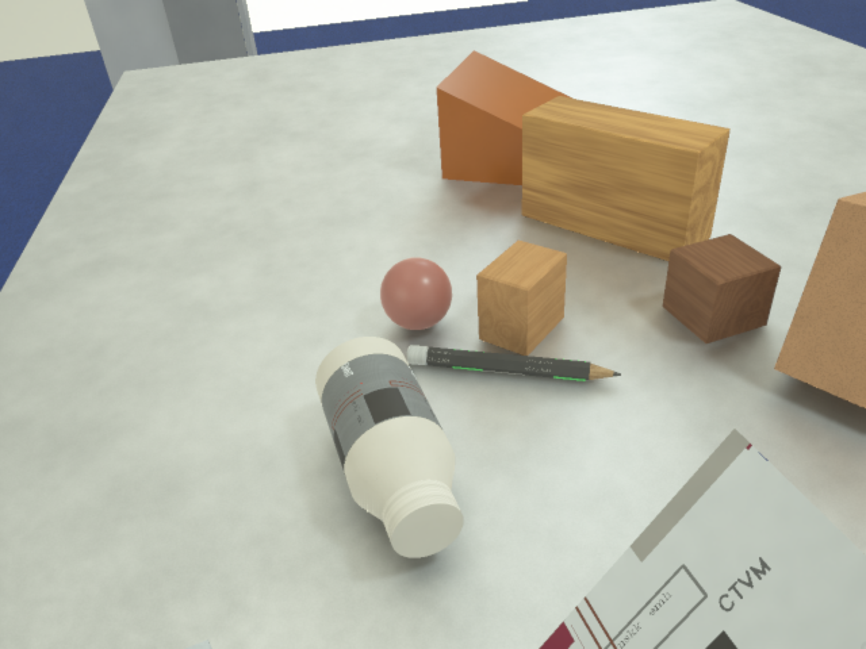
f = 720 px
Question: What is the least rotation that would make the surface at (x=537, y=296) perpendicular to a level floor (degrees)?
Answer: about 0 deg

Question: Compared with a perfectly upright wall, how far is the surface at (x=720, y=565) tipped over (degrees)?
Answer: about 38 deg

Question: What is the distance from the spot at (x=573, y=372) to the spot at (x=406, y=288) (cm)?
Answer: about 10.3cm

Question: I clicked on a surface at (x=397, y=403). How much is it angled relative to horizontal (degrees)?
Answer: about 13 deg

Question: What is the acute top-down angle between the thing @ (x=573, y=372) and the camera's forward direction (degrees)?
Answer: about 74 deg

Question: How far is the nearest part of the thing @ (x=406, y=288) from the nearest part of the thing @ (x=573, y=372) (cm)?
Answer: about 1.4cm

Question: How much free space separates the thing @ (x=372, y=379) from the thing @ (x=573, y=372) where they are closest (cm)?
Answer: about 2.7cm

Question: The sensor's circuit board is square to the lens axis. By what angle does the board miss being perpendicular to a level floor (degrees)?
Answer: about 36 deg

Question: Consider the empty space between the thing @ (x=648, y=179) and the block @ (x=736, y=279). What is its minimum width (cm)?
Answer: about 3.5cm

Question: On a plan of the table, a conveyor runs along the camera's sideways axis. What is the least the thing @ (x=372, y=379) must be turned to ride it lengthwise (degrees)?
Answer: about 71 deg

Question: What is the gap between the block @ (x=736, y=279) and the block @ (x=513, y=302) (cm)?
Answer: about 6.0cm

